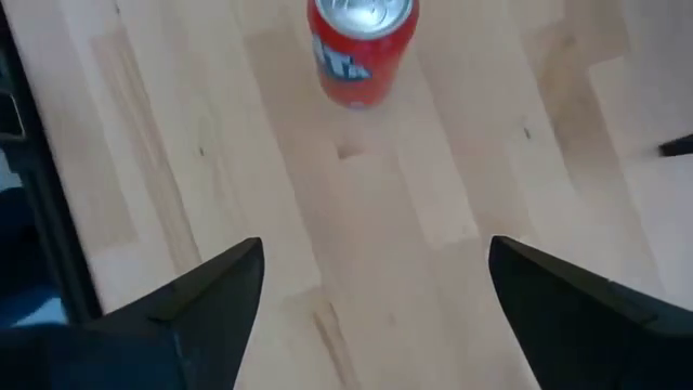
Input: is the surface at <368, 204> closer than 22 centimetres to the camera
(yes/no)
Output: No
Input: is the surface at <628, 340> closer than 3 centimetres to the camera
(yes/no)
Output: No
Input: is the surface at <208, 247> closer than 20 centimetres to the camera
(yes/no)
Output: No
Input: is the surface at <633, 242> closer than 20 centimetres to the camera
(yes/no)
Output: No
Input: is the surface at <383, 54> closer than 11 centimetres to the camera
(yes/no)
Output: No
Input: is the surface at <640, 281> closer than 69 centimetres to the camera
(yes/no)
Output: Yes
Input: How distant is the surface at <368, 204> from the surface at <640, 281>?
Output: 25.6 centimetres
